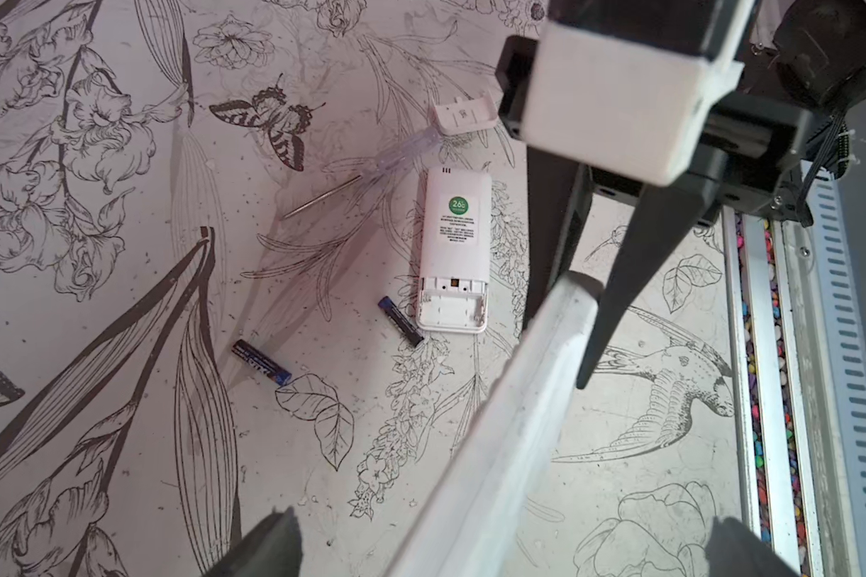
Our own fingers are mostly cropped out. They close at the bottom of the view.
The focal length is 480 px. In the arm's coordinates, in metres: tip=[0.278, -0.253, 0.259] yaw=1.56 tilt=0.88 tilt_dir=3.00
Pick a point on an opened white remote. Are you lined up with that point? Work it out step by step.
Opened white remote: at (451, 242)
Where the gripper would land if it went straight down: (496, 549)
Error right in the image ≈ 0.001 m
Error up in the image ≈ 0.177 m
Image right, in the arm's axes = (cos(yaw), sin(yaw)) = (cos(1.56), sin(1.56)) = (0.011, 1.000)
Image up, in the arm's axes = (-sin(yaw), cos(yaw)) = (-1.000, 0.011)
Move = error right · image right + error up · image up = 0.001 · (0.011, 1.000) + 0.177 · (-1.000, 0.011) = (-0.177, 0.003) m
Target = tip + move = (0.278, -0.253) + (-0.177, 0.003) = (0.101, -0.250) m
Distance to move = √((-0.177)² + 0.003²) = 0.177 m
Lined up (within 0.02 m)? 0.177 ≥ 0.02, so no
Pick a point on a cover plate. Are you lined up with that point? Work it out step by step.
Cover plate: at (465, 118)
Where the gripper would land if it went straight down: (496, 549)
Error right in the image ≈ 0.011 m, ignoring height (the point only appears left of the landing spot because of the viewpoint)
Error up in the image ≈ 0.300 m
Image right, in the arm's axes = (cos(yaw), sin(yaw)) = (cos(1.56), sin(1.56)) = (0.011, 1.000)
Image up, in the arm's axes = (-sin(yaw), cos(yaw)) = (-1.000, 0.011)
Move = error right · image right + error up · image up = 0.011 · (0.011, 1.000) + 0.300 · (-1.000, 0.011) = (-0.300, 0.014) m
Target = tip + move = (0.278, -0.253) + (-0.300, 0.014) = (-0.022, -0.239) m
Distance to move = √((-0.300)² + 0.014²) = 0.300 m
Lined up (within 0.02 m)? 0.300 ≥ 0.02, so no
